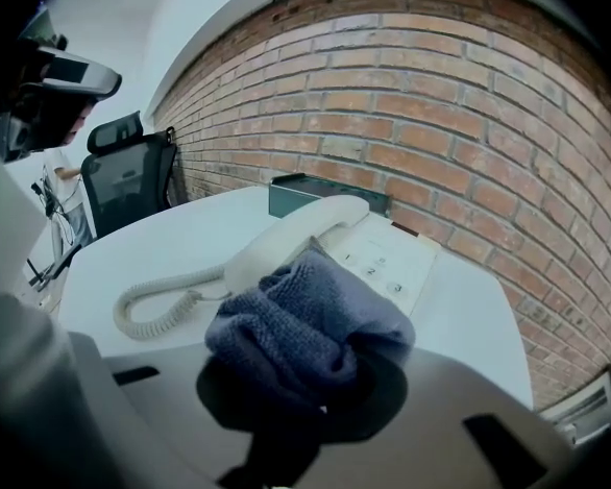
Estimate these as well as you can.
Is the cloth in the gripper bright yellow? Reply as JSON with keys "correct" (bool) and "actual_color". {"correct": false, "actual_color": "blue"}
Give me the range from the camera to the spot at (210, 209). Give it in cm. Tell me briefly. From where the picture was taken, the spot at (210, 209) is about 37.7 centimeters away.
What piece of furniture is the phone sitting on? a white table
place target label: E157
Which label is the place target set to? E157
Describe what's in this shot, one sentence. A gripper holds a bunched-up cloth over a corded desk phone on a table, with a brick wall behind and an office chair off to the left.
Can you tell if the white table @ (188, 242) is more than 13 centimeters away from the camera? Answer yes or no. Yes.
